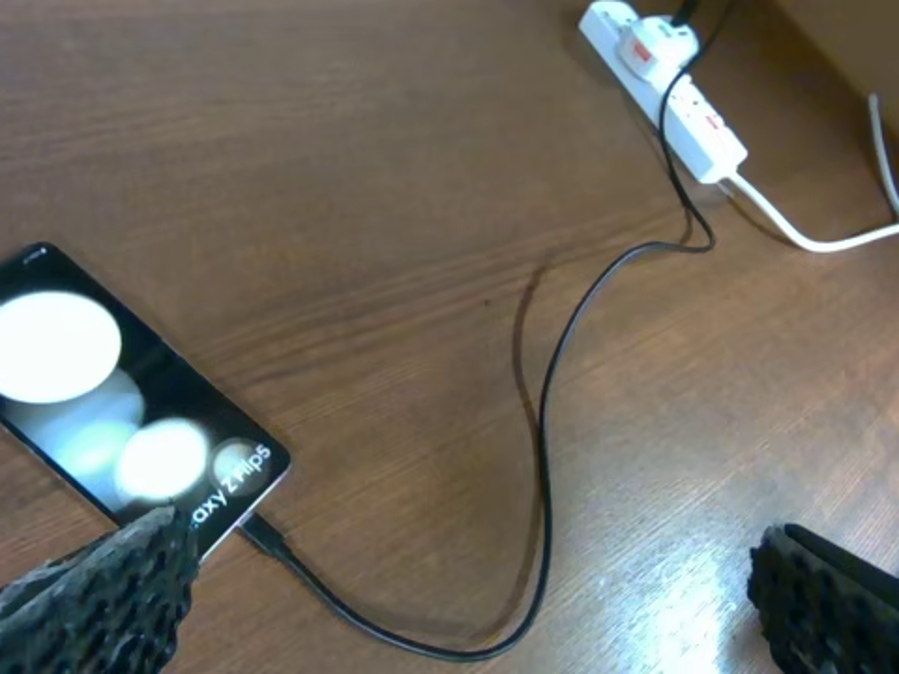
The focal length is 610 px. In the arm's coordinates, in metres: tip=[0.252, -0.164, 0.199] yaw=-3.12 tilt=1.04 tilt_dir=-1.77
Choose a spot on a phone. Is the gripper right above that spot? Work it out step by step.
Phone: pixel (29, 336)
Where the gripper would land: (310, 647)
Error right in the picture ≈ -0.144 m
Error up in the picture ≈ 0.119 m
Picture right, in the arm's axes = (cos(yaw), sin(yaw)) = (cos(-3.12), sin(-3.12)) = (-1.000, -0.022)
Picture up, in the arm's axes = (-sin(yaw), cos(yaw)) = (0.022, -1.000)
Move = error right × picture right + error up × picture up = -0.144 × (-1.000, -0.022) + 0.119 × (0.022, -1.000) = (0.147, -0.116) m
Goal = tip + move = (0.252, -0.164) + (0.147, -0.116) = (0.399, -0.280) m
Length of the move = √(0.147² + (-0.116)²) = 0.187 m
Lined up (within 0.02 m)? 0.187 ≥ 0.02, so no
